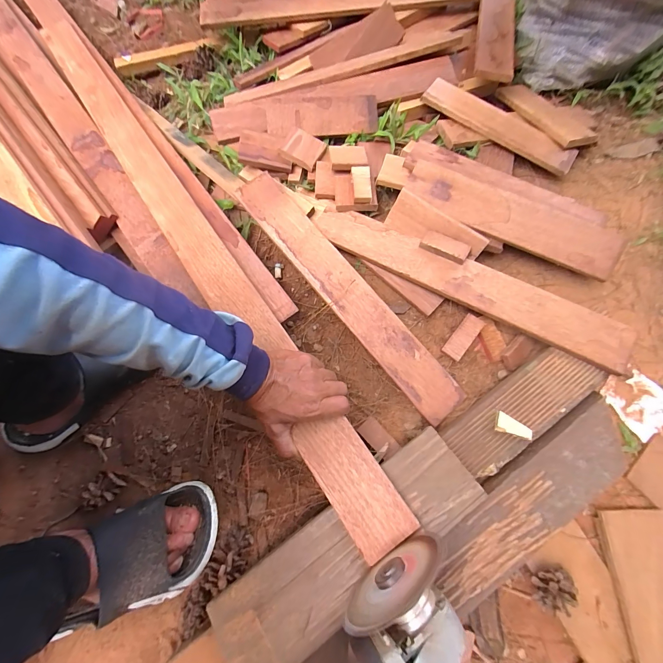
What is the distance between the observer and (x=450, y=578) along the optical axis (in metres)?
0.32

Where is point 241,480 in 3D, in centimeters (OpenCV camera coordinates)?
(-11.7, 19.6, 40.0)

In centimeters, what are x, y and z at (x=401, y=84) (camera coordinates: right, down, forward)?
(13.5, -47.4, 58.5)

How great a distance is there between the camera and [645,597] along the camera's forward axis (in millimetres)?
332

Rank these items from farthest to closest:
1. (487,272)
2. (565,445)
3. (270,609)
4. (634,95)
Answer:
(634,95) > (487,272) > (565,445) > (270,609)

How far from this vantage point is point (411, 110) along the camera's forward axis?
1.872 feet

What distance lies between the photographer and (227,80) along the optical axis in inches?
24.76

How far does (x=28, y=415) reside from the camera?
1.184 feet

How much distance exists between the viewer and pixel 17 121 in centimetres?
56.2

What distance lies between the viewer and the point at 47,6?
2.385 feet

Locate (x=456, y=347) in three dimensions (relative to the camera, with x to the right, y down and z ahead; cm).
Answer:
(17.6, 2.3, 42.9)

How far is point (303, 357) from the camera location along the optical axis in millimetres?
360

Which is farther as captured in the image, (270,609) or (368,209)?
(368,209)

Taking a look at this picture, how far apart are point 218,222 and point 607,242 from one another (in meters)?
0.57

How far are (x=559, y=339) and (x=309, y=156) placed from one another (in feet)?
1.53

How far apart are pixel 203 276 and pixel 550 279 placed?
0.53 meters

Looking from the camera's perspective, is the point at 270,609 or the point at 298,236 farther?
the point at 298,236

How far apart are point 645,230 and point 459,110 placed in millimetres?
373

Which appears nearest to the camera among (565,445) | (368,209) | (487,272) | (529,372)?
(565,445)

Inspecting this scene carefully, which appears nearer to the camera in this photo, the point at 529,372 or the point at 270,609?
the point at 270,609

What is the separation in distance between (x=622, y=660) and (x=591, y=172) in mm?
705

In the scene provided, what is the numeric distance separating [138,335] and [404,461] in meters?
0.29

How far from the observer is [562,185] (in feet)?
1.79
